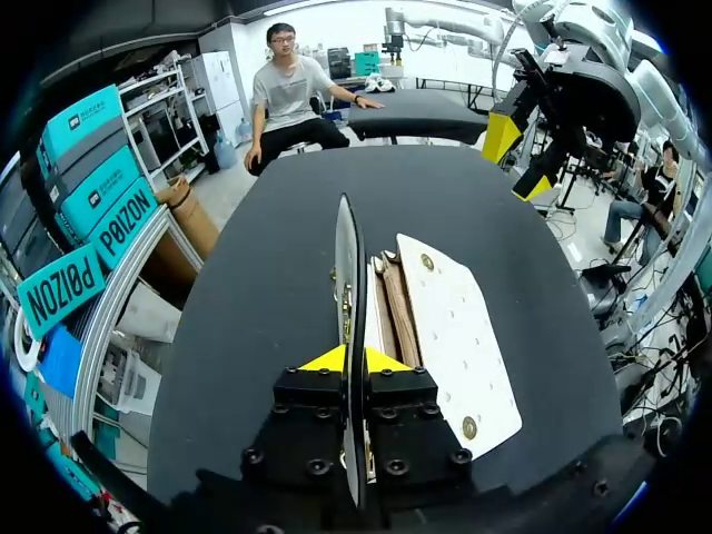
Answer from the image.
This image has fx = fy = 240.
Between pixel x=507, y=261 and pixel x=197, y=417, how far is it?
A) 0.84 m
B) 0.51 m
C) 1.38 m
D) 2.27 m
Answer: B
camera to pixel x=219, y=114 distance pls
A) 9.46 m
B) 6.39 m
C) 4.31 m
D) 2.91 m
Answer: D
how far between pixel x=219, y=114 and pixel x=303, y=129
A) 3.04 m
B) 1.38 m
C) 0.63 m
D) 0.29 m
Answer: A
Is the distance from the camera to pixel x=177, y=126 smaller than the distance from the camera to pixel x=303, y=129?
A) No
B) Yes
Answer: A
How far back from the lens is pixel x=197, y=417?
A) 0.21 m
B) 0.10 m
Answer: A
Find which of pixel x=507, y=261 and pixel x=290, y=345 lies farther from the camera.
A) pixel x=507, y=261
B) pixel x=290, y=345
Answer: A
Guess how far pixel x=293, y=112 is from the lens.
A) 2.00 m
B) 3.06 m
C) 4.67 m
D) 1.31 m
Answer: D
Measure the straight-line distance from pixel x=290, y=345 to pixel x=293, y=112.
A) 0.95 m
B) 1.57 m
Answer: B
